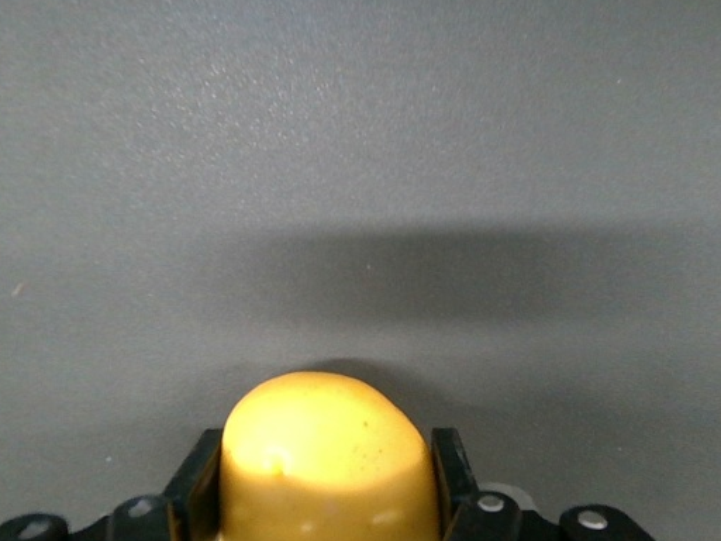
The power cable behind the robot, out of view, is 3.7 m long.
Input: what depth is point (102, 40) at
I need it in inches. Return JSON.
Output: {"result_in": 6.1}
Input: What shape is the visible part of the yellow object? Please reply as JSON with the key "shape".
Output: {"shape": "rounded dome"}
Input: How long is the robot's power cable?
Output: The power cable is 3.7 m long.
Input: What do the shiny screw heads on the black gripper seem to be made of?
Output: Metal
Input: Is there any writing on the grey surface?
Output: No, it's plain
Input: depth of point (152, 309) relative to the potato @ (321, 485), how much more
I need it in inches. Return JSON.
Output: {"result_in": 1.6}
